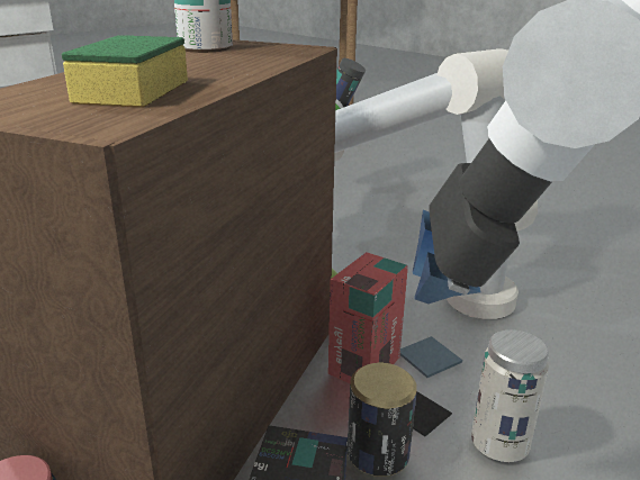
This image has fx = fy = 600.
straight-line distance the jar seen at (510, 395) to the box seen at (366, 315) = 20cm
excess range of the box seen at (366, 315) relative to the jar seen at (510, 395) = 10cm
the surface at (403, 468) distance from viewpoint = 69cm
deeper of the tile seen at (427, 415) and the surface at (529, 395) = The tile seen at (427, 415)
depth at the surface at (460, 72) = 87cm
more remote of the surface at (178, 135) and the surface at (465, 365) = The surface at (465, 365)
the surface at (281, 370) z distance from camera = 76cm
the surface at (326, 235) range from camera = 83cm
